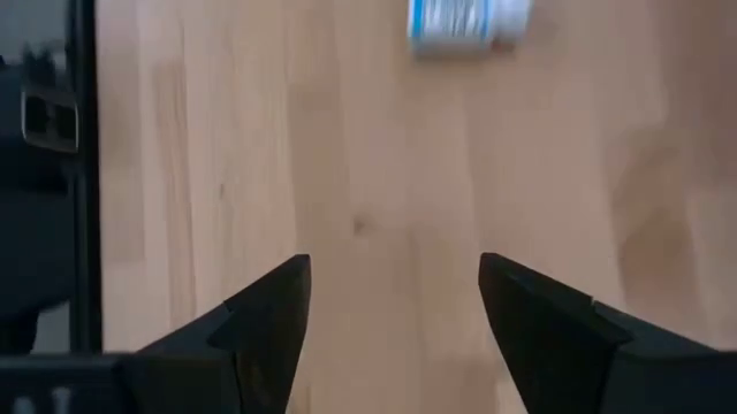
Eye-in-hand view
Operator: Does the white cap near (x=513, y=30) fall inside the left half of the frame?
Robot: No
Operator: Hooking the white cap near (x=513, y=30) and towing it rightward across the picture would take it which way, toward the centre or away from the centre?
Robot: Away from the centre
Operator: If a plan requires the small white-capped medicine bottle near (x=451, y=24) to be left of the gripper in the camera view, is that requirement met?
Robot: No
